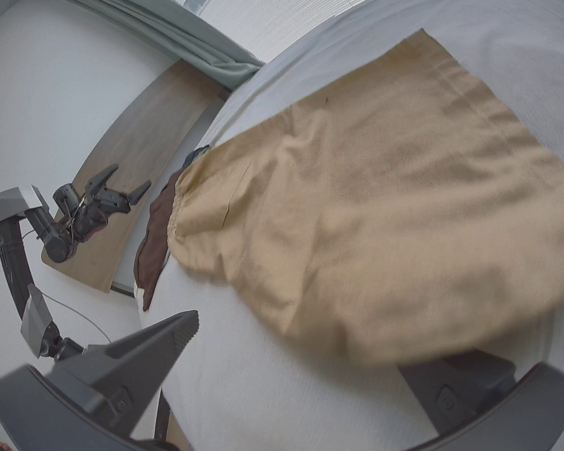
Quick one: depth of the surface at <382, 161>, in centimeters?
12.0
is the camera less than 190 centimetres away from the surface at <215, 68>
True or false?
True.
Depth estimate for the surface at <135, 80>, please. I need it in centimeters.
76.0
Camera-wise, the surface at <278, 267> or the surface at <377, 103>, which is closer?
surface at <278, 267>
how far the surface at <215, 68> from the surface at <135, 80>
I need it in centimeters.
51.5
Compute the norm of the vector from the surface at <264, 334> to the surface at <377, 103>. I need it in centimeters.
22.1
